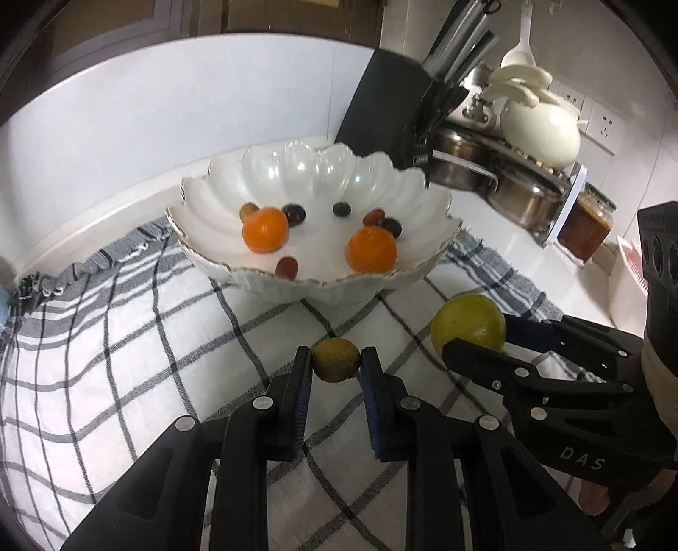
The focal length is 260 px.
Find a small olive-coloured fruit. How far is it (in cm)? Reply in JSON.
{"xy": [335, 356], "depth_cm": 11.4}
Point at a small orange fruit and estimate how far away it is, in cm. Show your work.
Pixel: (370, 247)
Opposite edges: (346, 247), (396, 250)
Apparent size = sqrt((396 - 346)**2 + (250 - 247)**2) = 50 px
Physical size ~ 4.6 cm
Depth = focal length * physical size / apparent size = 260 * 4.6 / 50 = 23.9 cm
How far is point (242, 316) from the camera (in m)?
0.21
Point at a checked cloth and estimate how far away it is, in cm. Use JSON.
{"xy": [128, 343], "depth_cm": 16.9}
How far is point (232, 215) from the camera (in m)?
0.28
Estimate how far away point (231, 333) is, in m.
0.19
